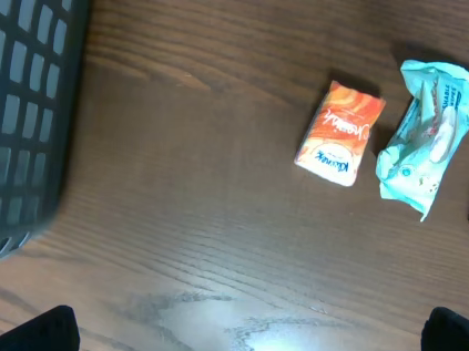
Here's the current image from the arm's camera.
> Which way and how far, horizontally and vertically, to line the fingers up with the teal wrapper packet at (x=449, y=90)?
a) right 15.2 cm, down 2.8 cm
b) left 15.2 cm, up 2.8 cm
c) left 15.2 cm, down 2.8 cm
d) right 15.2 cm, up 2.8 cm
d)
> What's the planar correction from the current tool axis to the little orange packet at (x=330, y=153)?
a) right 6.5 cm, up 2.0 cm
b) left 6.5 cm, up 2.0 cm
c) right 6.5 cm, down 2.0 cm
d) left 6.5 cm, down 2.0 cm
c)
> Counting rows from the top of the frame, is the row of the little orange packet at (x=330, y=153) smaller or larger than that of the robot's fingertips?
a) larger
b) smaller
b)
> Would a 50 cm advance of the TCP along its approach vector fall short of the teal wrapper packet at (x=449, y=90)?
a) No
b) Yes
a)
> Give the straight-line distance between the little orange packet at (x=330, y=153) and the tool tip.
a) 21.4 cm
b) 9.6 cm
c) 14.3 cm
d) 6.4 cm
a)
